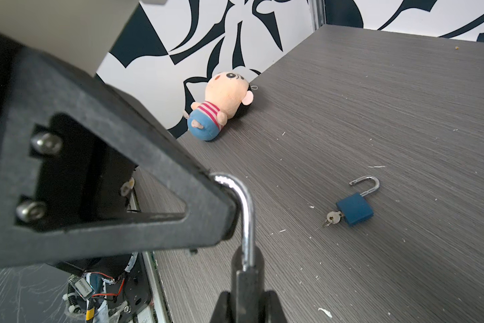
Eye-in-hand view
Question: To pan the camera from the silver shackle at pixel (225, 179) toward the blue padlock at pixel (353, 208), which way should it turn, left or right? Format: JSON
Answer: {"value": "right"}

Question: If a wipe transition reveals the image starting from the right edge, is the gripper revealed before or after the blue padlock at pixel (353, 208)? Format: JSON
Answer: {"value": "after"}

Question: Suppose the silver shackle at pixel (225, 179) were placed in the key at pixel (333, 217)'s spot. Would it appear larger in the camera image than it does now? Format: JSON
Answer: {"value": "no"}

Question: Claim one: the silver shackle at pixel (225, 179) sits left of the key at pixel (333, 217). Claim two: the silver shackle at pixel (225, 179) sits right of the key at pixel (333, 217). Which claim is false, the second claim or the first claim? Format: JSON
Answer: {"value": "the second claim"}

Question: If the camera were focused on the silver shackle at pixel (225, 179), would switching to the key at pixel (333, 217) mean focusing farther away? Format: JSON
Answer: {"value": "yes"}

